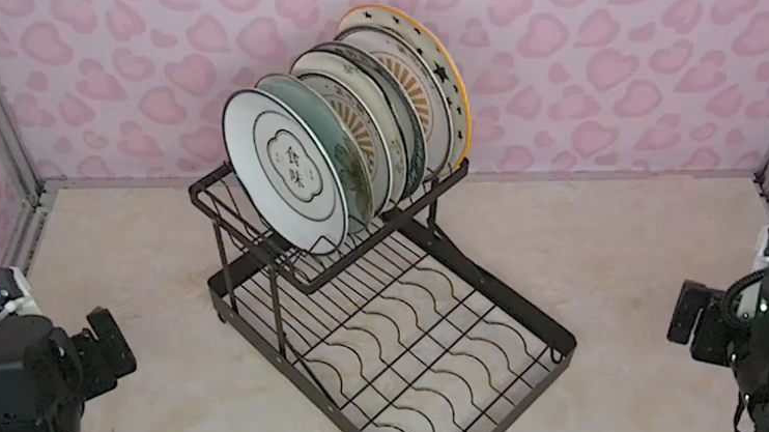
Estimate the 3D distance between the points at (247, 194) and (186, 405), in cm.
28.8
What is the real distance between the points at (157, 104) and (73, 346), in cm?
55.3
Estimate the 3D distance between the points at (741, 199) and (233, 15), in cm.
82.1
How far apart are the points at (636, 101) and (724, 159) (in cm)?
21.6
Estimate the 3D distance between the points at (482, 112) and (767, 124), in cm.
44.3
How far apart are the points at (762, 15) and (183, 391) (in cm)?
91.8
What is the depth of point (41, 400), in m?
0.588
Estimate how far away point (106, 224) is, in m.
1.197
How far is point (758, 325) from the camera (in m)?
0.626
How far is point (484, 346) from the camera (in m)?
1.023
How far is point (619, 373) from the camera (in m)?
1.014
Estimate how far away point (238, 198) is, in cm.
90.1
